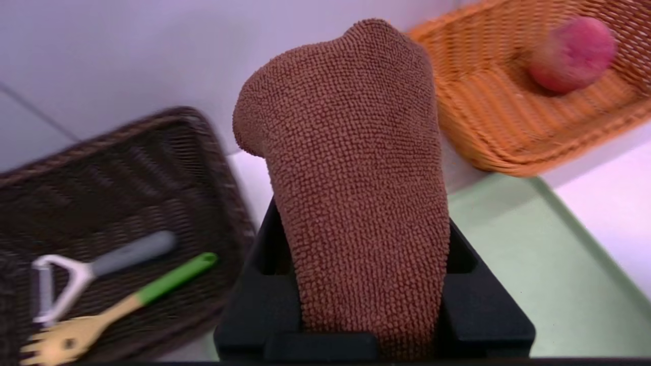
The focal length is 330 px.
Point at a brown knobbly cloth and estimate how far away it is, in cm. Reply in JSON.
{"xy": [350, 167], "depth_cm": 7.3}
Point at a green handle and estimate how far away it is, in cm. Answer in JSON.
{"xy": [127, 304], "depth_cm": 31.5}
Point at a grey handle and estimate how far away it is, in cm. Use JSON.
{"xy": [102, 264], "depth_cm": 33.3}
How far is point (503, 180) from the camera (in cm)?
36.5
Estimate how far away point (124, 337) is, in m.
0.31
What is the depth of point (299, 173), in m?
0.07
